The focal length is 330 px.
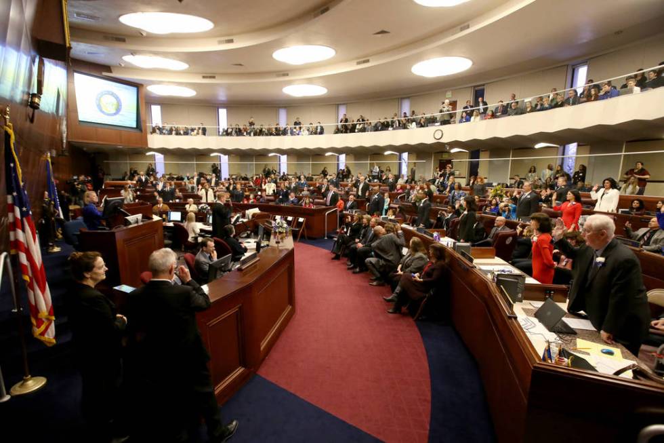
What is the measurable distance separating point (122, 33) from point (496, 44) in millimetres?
14392

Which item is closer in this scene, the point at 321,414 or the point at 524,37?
the point at 321,414

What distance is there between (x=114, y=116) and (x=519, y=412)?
1812cm

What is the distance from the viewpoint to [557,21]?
31.2ft

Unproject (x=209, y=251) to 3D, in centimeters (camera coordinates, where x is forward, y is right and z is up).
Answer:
(482, -181, -44)

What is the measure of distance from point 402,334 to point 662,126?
10297 millimetres

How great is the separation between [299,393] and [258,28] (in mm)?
13427

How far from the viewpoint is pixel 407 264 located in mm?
5660

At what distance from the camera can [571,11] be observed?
8.90 metres

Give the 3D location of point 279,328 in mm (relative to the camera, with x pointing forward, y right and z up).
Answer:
(4449, -717, -1452)

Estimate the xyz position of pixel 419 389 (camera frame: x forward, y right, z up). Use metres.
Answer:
(3.44, 0.92, -1.77)

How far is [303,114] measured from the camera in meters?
23.9

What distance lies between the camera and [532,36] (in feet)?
35.2

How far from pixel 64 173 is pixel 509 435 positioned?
18506 millimetres

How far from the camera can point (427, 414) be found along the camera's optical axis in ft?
10.0

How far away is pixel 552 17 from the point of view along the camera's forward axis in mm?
9281

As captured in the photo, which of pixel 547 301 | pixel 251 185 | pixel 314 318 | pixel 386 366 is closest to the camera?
pixel 547 301

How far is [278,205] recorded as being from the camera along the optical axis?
11586 millimetres

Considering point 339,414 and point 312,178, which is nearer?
point 339,414

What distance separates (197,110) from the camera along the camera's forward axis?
24.1 m

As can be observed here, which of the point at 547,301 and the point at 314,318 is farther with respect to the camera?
the point at 314,318

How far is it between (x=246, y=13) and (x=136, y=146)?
898 cm

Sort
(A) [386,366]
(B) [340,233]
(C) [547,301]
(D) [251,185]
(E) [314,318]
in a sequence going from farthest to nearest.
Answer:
(D) [251,185] → (B) [340,233] → (E) [314,318] → (A) [386,366] → (C) [547,301]
